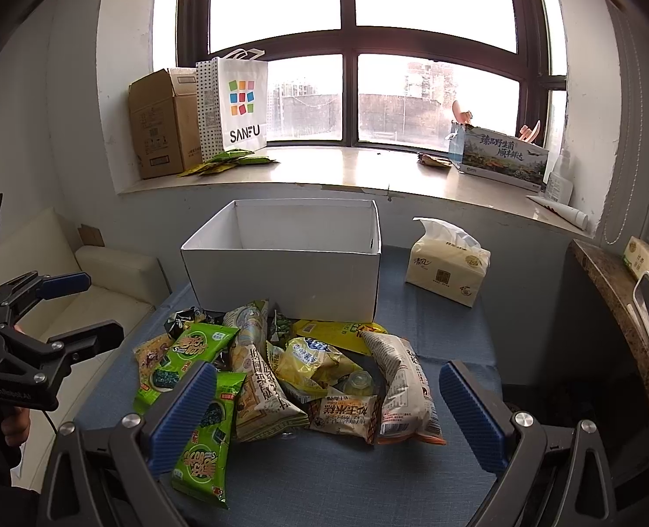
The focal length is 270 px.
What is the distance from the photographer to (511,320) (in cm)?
59.4

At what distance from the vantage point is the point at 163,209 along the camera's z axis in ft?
2.33

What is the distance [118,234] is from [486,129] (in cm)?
135.3

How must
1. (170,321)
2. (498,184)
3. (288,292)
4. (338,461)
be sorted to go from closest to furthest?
(338,461) < (170,321) < (288,292) < (498,184)

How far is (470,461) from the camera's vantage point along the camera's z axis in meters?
0.20

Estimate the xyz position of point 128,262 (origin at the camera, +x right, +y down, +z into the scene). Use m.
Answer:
(-0.728, -0.022, 0.804)

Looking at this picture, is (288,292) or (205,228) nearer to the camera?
(288,292)

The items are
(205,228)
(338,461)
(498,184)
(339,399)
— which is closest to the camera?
(338,461)

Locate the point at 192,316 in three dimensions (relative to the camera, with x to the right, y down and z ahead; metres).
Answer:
(-0.182, 0.069, 0.331)

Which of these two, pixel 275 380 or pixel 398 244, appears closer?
pixel 275 380

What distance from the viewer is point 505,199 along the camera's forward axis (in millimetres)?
539

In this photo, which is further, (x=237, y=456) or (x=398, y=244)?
(x=398, y=244)

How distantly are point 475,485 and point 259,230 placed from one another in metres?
0.57

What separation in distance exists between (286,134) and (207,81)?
44.9cm

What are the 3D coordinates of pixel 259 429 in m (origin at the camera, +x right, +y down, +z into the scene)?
(-0.064, 0.161, 0.220)

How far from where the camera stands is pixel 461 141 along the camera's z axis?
68.6 centimetres

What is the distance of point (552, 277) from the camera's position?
493 millimetres

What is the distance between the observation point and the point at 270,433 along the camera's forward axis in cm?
22.5

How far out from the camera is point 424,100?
0.85 m

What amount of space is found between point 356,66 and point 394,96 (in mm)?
192

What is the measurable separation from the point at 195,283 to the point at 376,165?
564mm

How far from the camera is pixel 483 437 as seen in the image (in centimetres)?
6.2

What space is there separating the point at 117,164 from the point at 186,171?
0.957 ft
